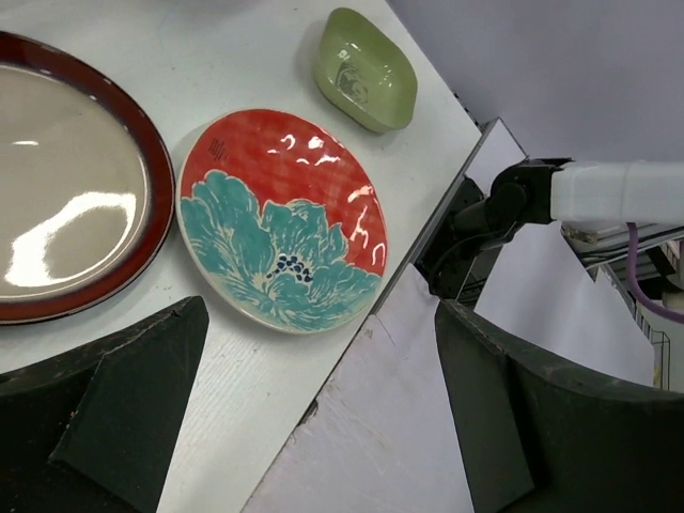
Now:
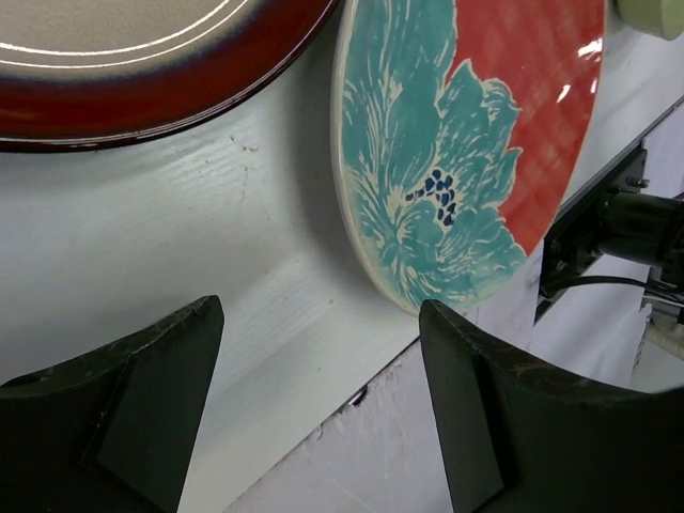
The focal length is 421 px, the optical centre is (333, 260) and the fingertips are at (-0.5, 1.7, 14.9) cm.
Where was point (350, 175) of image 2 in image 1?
[215, 276]
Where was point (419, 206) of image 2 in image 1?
[280, 278]
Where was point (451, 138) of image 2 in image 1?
[281, 238]
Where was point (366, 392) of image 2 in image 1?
[317, 404]
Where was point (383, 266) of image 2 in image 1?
[262, 313]
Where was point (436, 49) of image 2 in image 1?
[244, 205]
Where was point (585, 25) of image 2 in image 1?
[334, 151]
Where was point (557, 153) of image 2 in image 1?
[367, 214]
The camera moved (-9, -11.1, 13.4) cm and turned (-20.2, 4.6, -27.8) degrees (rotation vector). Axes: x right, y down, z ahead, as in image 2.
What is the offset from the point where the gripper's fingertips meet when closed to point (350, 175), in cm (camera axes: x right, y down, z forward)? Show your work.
Match in image 1: (215, 276)
Lens distortion: small
Without the rotation = (215, 276) rotated by (20.2, -4.6, 27.8) degrees = (213, 54)
Parallax in x = 213 - 350 = -137 px
Pixels from centre = 213 - 333 = -120 px
Depth = (focal length × move right - pixels from centre × move ahead) / parallax = (421 × (-9) - (-120) × 13.4) / (-137) = (-3789 - (-1608)) / (-137) = -2181 / (-137) = 15.9 cm
Right of the camera = (x - centre x) × depth / focal length = (350 - 333) × 15.9 / 421 = 0.6 cm
Down from the camera = (y - centre y) × depth / focal length = (175 - 260) × 15.9 / 421 = -3.2 cm
From the fingertips = (right, down, depth) - fingertips = (0.6, -3.2, 15.9) - (-0.5, 1.7, 14.9) = (1.1, -4.9, 1.0) cm
Between the fingers? no
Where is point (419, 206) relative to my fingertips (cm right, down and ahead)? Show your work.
Match in image 1: (280, 278)
Lens distortion: small
Without the rotation = (280, 278) rotated by (20.2, -4.6, 27.8) degrees = (277, 92)
Parallax in x = 277 - 419 = -142 px
Pixels from centre = 277 - 333 = -56 px
Depth = (focal length × move right - pixels from centre × move ahead) / parallax = (421 × (-9) - (-56) × 13.4) / (-142) = (-3789 - (-750.4)) / (-142) = -3038.6 / (-142) = 21.4 cm
Right of the camera = (x - centre x) × depth / focal length = (419 - 333) × 21.4 / 421 = 4.4 cm
Down from the camera = (y - centre y) × depth / focal length = (206 - 260) × 21.4 / 421 = -2.7 cm
From the fingertips = (right, down, depth) - fingertips = (4.4, -2.7, 21.4) - (-0.5, 1.7, 14.9) = (4.9, -4.4, 6.5) cm
Between the fingers? no
